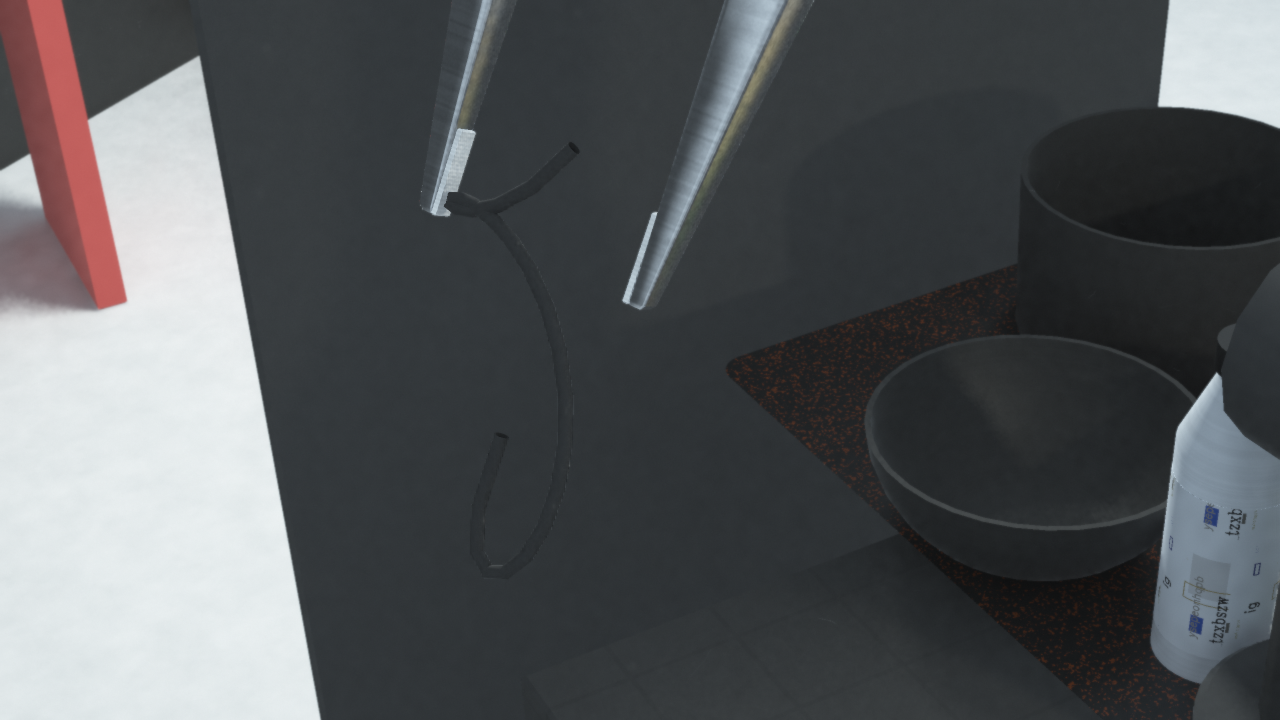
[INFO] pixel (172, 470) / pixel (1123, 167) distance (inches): 70.3
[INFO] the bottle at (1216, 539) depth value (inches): 32.0
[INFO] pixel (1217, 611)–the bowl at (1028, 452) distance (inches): 6.9
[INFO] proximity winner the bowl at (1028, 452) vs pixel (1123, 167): bowl at (1028, 452)
